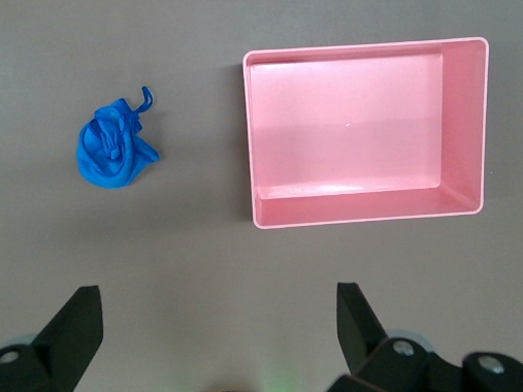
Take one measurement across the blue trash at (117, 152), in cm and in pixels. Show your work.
Actual size: about 12.2 cm
Opposite edges: (112, 103), (121, 187)
Apparent size = sqrt((121 - 112)^2 + (187 - 103)^2) = 84 px
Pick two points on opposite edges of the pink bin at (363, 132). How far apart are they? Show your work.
Actual size: about 33.5 cm
Opposite edges: (248, 140), (484, 126)
Apparent size = sqrt((484 - 248)^2 + (140 - 126)^2) = 236 px
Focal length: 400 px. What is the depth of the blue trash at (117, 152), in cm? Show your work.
Depth = focal length * actual size / apparent size = 400 * 12.2 / 84 = 58.1 cm
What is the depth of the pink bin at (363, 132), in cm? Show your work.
Depth = focal length * actual size / apparent size = 400 * 33.5 / 236 = 56.8 cm
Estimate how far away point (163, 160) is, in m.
0.633
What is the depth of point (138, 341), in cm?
68.8
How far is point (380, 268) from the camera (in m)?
0.666
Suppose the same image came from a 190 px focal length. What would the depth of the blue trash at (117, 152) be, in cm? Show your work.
Depth = focal length * actual size / apparent size = 190 * 12.2 / 84 = 27.6 cm
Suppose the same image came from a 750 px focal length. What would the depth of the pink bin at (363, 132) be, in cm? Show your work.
Depth = focal length * actual size / apparent size = 750 * 33.5 / 236 = 106.5 cm
